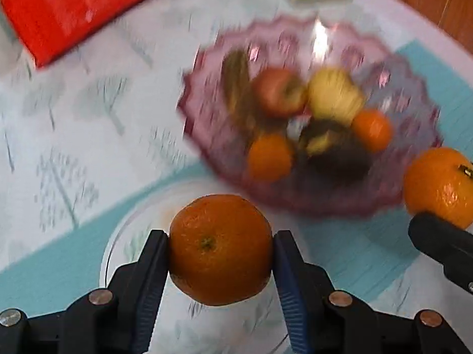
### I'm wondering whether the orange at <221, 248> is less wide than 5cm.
Yep

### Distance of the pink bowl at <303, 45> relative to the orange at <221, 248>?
343mm

